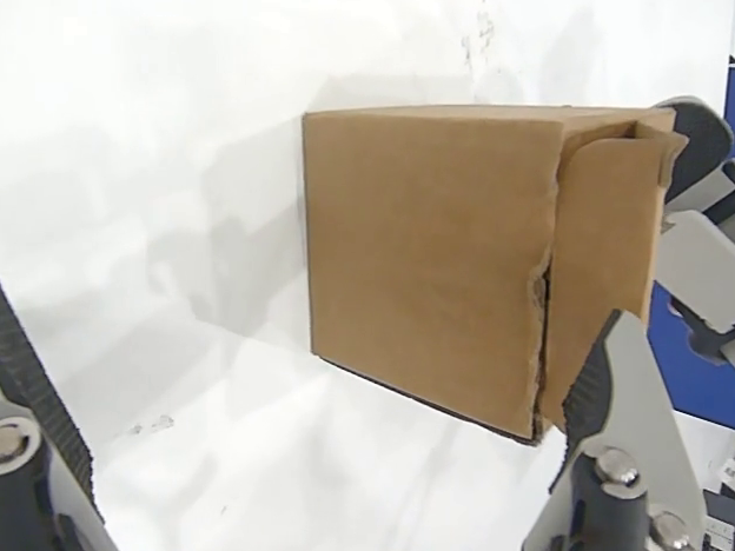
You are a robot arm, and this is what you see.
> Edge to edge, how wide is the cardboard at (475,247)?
9.7 centimeters
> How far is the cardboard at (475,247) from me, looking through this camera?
14.2 centimeters
